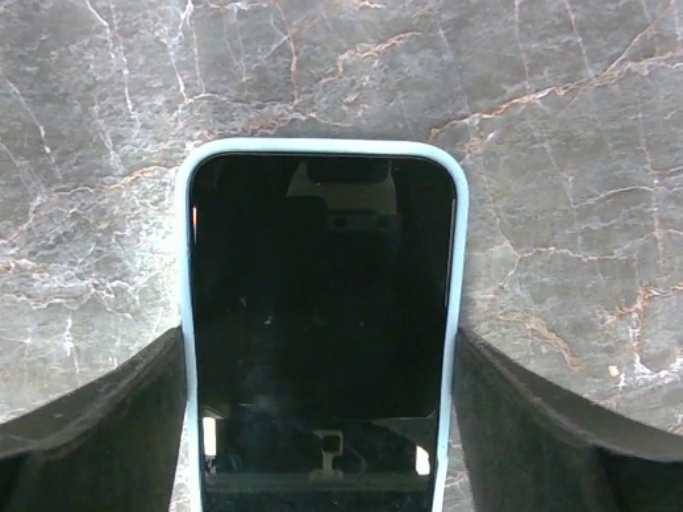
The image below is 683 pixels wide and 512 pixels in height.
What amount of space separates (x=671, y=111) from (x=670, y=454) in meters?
0.113

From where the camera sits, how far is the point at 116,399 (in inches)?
3.60

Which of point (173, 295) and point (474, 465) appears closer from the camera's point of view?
point (474, 465)

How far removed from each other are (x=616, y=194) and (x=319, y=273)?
86 millimetres

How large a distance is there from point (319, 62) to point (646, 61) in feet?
0.283

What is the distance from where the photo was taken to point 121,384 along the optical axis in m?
0.099

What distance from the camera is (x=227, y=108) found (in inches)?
5.42

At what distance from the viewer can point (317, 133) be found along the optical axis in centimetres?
14.0

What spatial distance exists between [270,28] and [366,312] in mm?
80

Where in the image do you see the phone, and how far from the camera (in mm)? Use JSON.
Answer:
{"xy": [320, 267], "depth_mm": 144}

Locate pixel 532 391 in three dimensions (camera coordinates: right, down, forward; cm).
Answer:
(3.5, 2.5, 9.6)

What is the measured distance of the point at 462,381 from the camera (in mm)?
132

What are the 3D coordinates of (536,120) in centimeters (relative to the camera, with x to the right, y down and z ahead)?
(5.2, -3.6, 14.0)

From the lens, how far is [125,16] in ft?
0.433

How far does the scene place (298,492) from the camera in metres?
0.160

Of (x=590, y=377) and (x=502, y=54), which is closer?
(x=502, y=54)

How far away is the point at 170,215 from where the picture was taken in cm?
14.4
